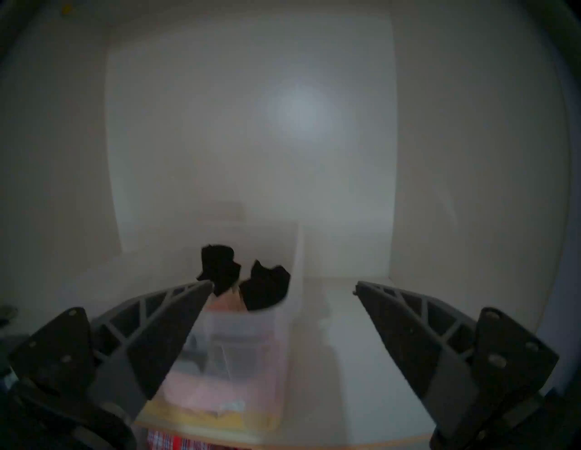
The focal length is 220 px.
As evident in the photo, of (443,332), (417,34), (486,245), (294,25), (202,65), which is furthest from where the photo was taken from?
(202,65)

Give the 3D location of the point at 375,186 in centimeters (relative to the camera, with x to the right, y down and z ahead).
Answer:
(24.4, -9.8, 59.5)

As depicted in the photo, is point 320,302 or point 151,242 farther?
point 151,242

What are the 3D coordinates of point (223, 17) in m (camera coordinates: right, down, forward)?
(-0.172, -0.551, 0.501)

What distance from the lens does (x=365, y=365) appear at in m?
0.375

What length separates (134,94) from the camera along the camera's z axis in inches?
22.57

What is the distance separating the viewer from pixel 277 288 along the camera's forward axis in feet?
1.550

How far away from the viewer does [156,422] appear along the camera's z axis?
0.251 meters

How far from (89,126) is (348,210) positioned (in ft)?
2.663

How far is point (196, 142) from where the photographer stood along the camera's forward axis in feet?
1.950

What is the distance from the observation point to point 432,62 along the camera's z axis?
1.244 ft

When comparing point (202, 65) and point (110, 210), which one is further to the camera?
point (110, 210)

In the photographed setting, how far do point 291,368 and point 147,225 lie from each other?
0.593 m

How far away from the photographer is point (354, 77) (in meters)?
0.528

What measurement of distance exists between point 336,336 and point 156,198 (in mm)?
621

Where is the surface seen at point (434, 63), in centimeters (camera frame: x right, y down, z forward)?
(29.6, -31.9, 37.4)

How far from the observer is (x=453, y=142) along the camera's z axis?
365mm

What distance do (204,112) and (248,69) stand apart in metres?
0.163

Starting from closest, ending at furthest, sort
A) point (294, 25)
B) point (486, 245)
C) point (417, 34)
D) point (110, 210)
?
point (486, 245) < point (417, 34) < point (294, 25) < point (110, 210)

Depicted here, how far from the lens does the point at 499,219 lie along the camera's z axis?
280mm

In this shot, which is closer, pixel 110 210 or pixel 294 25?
pixel 294 25

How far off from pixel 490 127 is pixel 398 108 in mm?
304

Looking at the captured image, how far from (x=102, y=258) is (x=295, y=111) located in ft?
2.444
